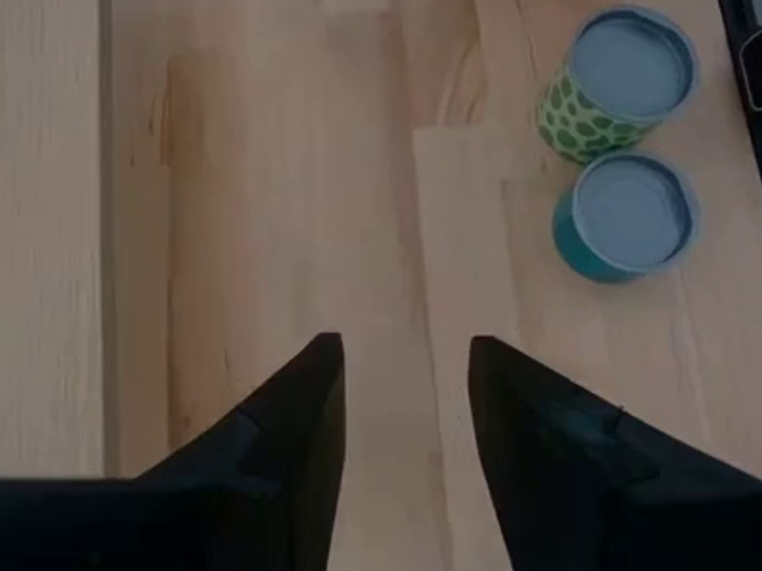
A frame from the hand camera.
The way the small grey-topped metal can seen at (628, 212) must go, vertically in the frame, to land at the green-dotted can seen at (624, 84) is up.
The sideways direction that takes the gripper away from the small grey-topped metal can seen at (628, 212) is left.
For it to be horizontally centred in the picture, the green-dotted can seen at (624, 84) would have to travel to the left.
